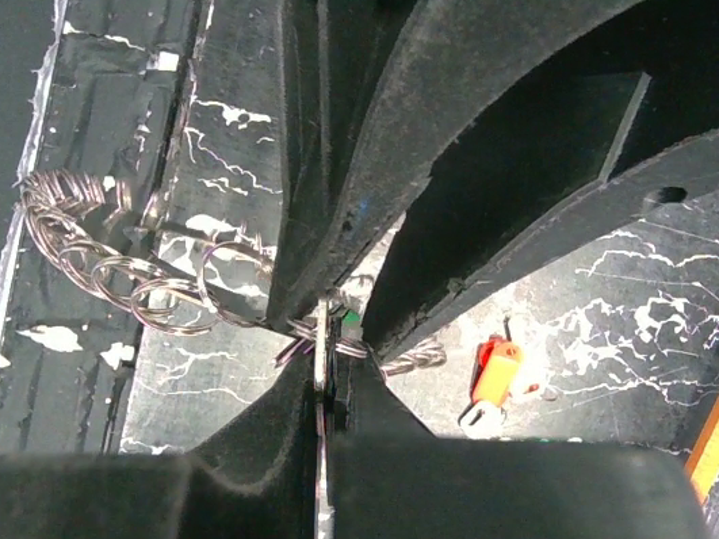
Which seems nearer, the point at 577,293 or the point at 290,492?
the point at 290,492

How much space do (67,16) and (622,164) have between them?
317 mm

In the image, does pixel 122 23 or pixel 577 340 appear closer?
pixel 122 23

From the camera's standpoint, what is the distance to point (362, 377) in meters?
0.112

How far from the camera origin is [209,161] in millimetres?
333

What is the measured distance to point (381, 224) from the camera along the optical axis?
11.1 centimetres

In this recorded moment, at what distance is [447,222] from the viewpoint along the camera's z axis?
0.136m

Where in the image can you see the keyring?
(115,271)

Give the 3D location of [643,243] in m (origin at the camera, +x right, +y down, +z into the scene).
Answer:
(0.192, -0.018, 0.392)

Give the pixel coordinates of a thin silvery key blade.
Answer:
(321, 346)

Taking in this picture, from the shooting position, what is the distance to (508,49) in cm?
7.8

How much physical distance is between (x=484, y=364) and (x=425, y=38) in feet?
1.022

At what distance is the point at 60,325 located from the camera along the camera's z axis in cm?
32.2

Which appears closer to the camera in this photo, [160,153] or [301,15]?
[301,15]

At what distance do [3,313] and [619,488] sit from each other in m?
0.349

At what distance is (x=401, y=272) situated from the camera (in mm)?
146

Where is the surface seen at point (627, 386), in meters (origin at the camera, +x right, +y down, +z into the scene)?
(0.182, 0.080, 0.394)

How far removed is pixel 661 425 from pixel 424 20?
406mm

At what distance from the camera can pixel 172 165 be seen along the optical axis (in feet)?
1.084
